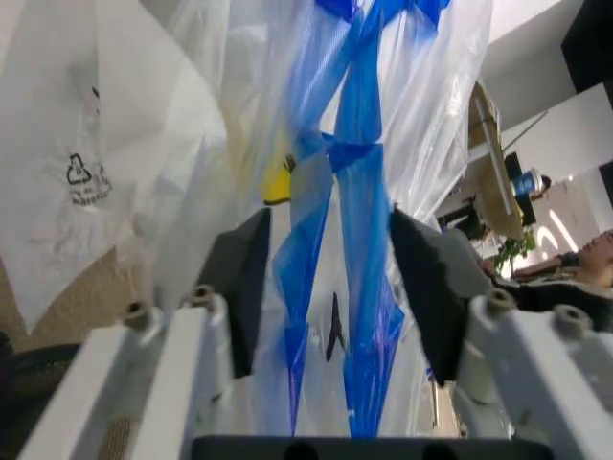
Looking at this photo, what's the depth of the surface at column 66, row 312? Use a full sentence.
Relative to the camera, the surface at column 66, row 312 sits at a depth of 431 mm.
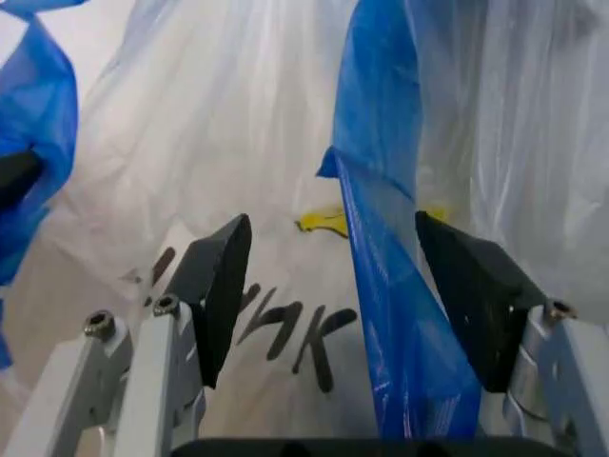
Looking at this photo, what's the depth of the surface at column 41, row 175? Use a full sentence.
Relative to the camera, the surface at column 41, row 175 sits at a depth of 115 mm.
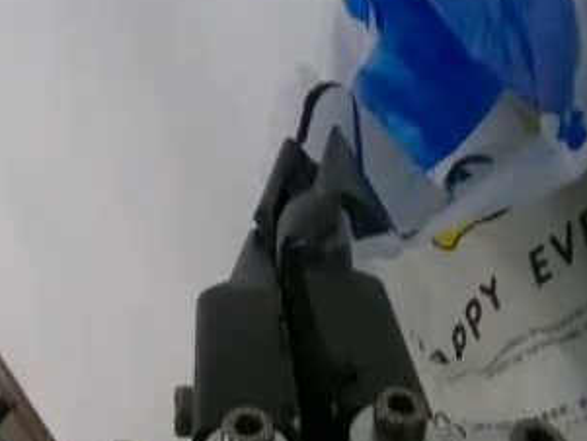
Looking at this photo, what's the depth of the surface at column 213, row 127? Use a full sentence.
Relative to the camera, the surface at column 213, row 127 sits at a depth of 570 mm.
